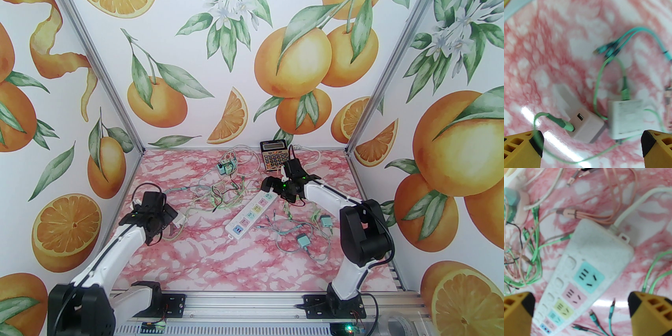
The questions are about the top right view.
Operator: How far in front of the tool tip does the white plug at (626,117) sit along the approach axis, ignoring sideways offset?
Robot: 4.6 centimeters
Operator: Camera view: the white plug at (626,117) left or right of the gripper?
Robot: right
